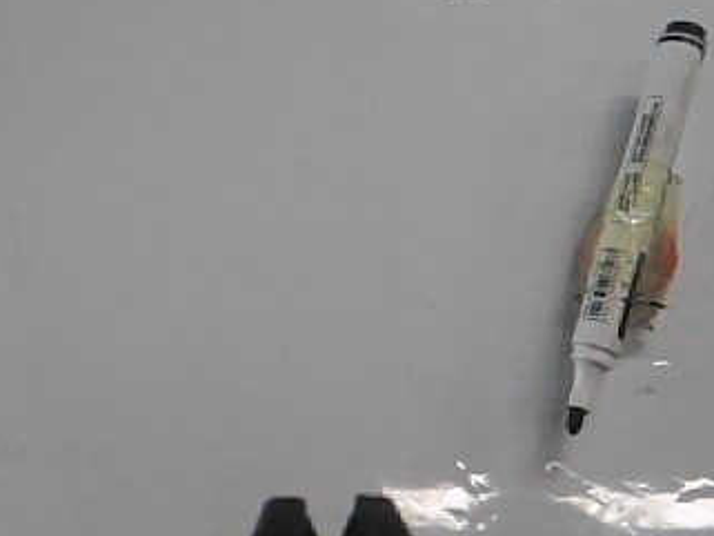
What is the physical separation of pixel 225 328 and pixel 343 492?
0.064 meters

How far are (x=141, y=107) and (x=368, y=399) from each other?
12.6 centimetres

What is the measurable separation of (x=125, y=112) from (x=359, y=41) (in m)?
0.085

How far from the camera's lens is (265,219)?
1.191 feet

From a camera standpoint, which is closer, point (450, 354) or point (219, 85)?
point (450, 354)

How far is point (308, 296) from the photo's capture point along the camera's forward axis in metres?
0.356

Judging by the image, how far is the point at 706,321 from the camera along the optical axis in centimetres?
36.1

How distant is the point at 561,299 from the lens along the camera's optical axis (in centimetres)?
36.0

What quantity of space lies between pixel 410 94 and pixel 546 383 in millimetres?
109

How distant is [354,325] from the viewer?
0.354m

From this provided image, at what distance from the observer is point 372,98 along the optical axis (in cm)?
37.8

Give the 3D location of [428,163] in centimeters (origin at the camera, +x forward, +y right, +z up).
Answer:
(37.2, 2.4, 3.5)

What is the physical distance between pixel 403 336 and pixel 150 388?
3.24 inches

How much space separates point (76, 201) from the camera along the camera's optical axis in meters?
0.362

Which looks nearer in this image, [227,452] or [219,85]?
[227,452]

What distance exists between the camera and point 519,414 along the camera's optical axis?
0.349 meters

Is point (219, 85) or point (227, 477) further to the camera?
point (219, 85)

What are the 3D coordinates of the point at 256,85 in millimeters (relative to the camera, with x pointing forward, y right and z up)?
(377, -35, 63)

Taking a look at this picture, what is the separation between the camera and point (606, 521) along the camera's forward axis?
0.341 metres

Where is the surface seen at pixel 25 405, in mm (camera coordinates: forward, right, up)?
(341, -104, -43)
